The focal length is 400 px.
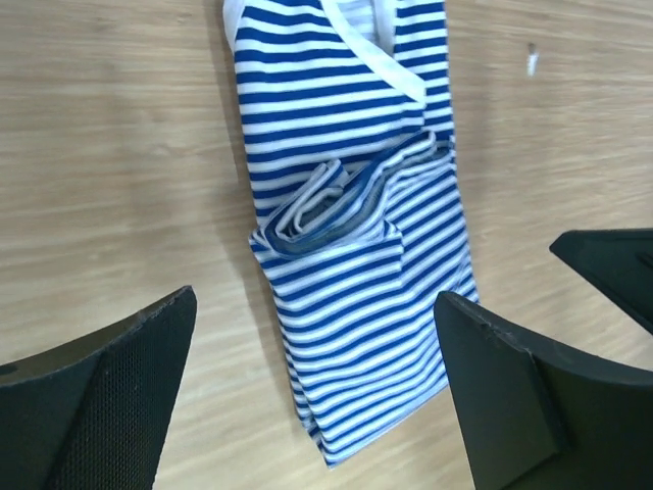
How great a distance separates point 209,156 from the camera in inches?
8.19

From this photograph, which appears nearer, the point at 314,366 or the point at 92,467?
the point at 92,467

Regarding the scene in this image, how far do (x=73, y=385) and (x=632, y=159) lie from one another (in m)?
0.528

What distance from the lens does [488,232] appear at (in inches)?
12.86

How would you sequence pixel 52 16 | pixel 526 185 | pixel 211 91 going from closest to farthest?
pixel 52 16, pixel 211 91, pixel 526 185

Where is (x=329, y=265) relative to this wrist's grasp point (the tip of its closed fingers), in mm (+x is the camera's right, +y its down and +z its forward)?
(4, -8, 67)

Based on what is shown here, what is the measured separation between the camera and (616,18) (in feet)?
1.225

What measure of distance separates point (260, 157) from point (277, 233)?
0.040m

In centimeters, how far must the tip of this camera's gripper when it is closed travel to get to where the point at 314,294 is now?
6.6

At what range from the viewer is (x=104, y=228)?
0.188 m

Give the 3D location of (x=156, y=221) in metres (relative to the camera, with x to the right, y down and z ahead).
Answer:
(-0.085, -0.013, 0.199)

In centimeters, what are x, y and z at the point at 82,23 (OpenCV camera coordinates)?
(-10.7, -9.7, 17.2)

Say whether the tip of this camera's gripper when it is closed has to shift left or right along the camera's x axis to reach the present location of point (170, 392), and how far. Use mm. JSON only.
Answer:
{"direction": "left", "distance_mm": 43}

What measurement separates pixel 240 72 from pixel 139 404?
0.155 m

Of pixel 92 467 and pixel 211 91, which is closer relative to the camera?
pixel 92 467

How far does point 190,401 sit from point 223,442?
1.42 inches

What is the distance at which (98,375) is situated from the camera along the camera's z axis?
80 mm

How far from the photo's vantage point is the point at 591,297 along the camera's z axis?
1.400ft

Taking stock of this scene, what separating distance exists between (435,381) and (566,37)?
0.310m

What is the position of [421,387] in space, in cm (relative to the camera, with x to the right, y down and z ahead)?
(6.2, 9.2, 26.3)

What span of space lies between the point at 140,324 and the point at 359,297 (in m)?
0.142

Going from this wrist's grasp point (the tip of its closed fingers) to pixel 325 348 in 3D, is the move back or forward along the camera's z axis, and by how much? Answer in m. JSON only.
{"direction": "forward", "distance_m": 0.071}

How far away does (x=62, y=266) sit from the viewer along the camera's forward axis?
182 millimetres

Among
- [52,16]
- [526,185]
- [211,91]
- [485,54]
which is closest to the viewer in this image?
[52,16]

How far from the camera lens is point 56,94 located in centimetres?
17.2

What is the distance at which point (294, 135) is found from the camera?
0.209 metres

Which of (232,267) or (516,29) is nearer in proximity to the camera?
(232,267)
